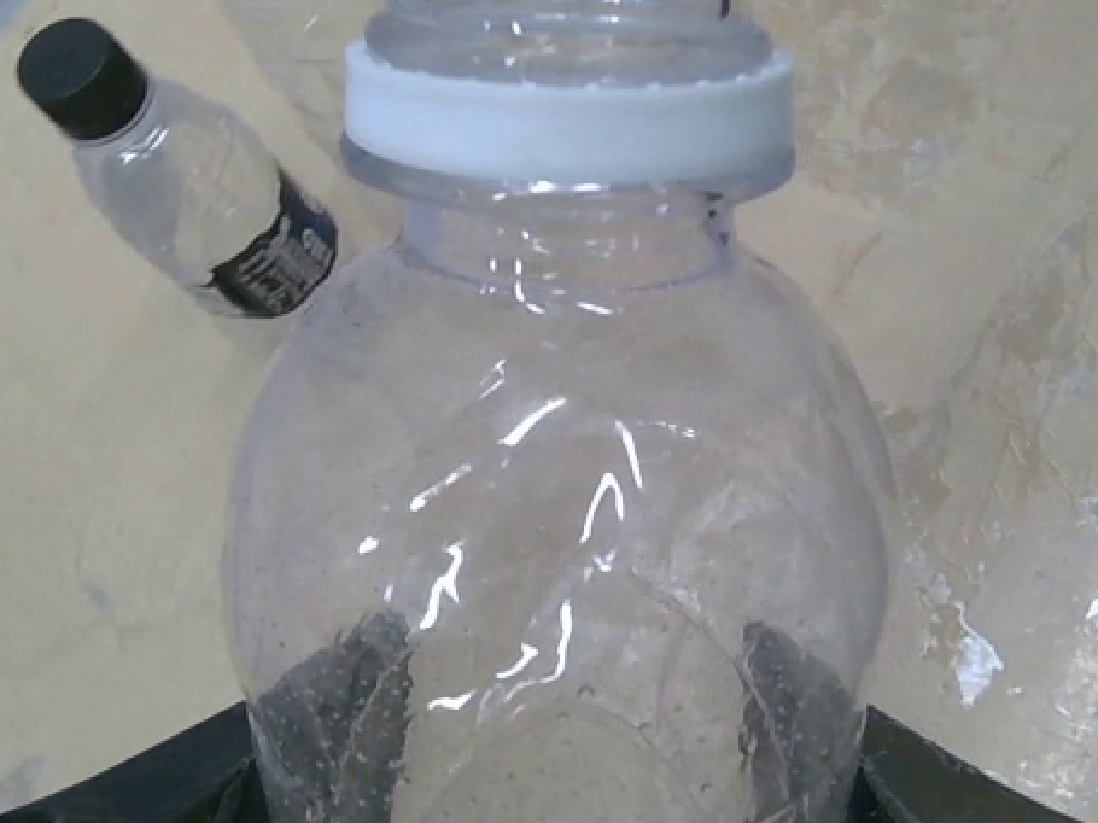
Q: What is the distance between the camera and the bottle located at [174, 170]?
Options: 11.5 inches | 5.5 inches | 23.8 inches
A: 11.5 inches
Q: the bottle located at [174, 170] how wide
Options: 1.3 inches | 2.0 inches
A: 2.0 inches
